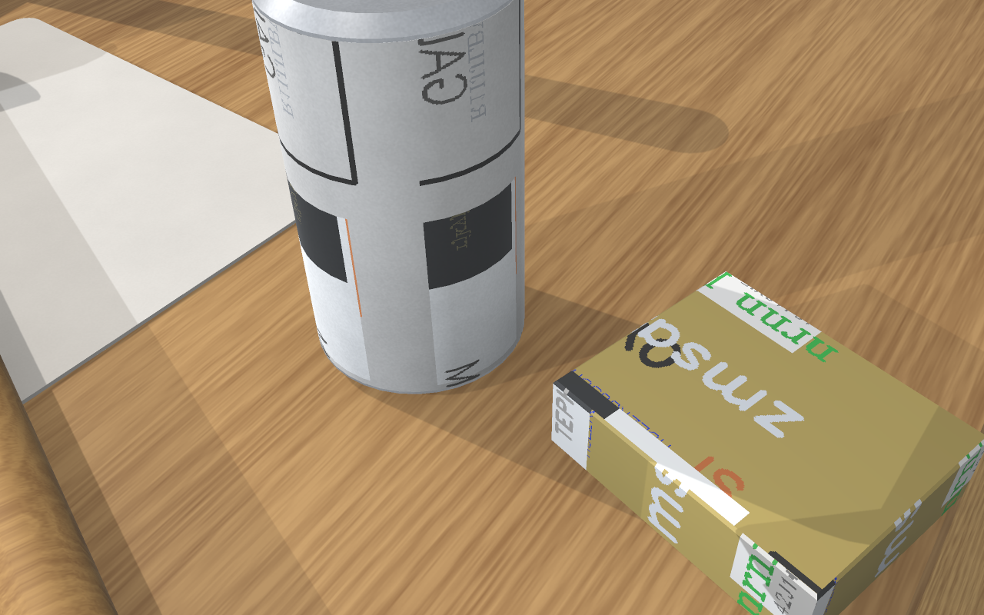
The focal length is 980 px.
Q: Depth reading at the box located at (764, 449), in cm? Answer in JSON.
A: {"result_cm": 24.5}
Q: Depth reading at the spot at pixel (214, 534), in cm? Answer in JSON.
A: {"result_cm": 26.1}
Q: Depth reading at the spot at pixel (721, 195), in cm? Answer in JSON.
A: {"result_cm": 36.6}
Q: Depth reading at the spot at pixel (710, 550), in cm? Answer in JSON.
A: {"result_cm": 24.0}
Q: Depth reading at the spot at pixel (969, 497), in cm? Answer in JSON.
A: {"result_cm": 120.0}
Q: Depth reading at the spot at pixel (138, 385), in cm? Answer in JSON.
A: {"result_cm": 30.2}
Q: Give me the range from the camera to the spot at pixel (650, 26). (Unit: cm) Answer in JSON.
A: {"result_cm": 46.7}
